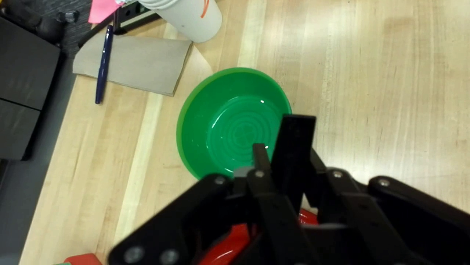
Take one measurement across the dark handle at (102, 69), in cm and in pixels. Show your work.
True size: about 13.6 cm
Edge pixels: (98, 103), (109, 24)
Size in the image = sqrt((109 - 98)^2 + (103 - 24)^2) = 80 px
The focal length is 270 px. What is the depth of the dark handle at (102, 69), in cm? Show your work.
Distance from the camera = focal length * true size / size in the image = 270 * 13.6 / 80 = 45.9 cm
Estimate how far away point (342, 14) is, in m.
0.303
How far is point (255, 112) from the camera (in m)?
0.303
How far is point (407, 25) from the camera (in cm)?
27.2
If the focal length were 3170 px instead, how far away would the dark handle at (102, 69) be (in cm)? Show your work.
Distance from the camera = focal length * true size / size in the image = 3170 * 13.6 / 80 = 538.9 cm
